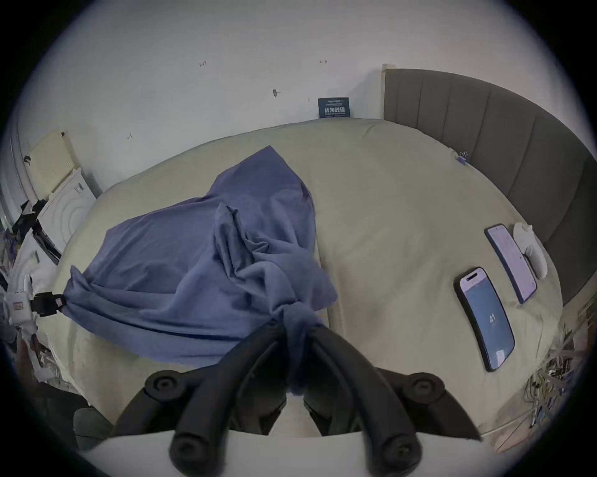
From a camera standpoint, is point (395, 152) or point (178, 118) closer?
point (395, 152)

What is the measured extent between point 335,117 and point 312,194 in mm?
761

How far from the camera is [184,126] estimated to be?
729mm

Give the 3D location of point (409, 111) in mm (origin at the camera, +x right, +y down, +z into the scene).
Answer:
(470, -541, 525)

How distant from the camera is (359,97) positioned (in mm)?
742

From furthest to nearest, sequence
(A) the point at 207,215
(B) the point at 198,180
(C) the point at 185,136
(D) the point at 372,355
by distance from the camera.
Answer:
(C) the point at 185,136 → (B) the point at 198,180 → (A) the point at 207,215 → (D) the point at 372,355

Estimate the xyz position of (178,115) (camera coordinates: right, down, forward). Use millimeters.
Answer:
(-667, -690, 675)

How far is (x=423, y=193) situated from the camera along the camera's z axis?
28.0 cm

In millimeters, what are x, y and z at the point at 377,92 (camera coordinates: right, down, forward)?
(439, -819, 700)

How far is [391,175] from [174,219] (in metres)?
0.454

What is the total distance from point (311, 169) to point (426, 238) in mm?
280

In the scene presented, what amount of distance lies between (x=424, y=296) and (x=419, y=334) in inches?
1.92

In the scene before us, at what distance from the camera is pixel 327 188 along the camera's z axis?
1.064 feet

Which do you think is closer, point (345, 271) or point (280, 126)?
point (345, 271)

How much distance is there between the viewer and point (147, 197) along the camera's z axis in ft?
1.504

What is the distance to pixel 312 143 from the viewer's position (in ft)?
1.659

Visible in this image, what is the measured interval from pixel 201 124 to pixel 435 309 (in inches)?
45.76

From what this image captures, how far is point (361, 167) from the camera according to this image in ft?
1.195

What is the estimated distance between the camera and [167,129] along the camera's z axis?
2.331 ft

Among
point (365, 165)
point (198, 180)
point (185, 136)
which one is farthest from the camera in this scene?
point (185, 136)

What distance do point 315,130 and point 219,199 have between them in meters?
0.529

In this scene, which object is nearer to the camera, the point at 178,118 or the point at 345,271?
the point at 345,271

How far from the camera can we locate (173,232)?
0.271 m
